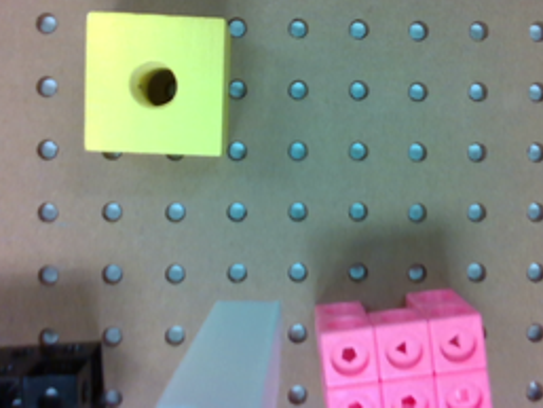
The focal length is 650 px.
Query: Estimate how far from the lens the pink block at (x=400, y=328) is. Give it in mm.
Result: 235 millimetres
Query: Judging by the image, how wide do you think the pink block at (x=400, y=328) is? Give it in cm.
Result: 1.9 centimetres
